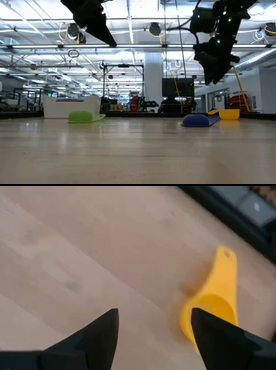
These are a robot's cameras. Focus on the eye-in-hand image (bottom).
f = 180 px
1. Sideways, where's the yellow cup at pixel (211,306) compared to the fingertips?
About 7.4 centimeters to the right.
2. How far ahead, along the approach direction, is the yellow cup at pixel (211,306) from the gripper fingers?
Something like 8.6 centimeters.
